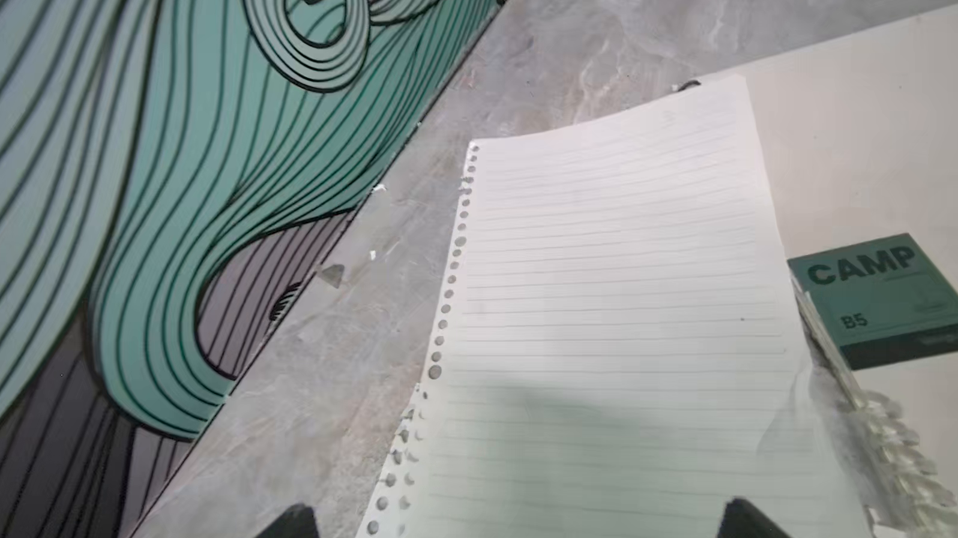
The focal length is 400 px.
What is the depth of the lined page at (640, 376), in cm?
18.5
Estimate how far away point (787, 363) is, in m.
0.176
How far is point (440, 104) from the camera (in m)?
0.337
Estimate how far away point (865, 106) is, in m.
0.232
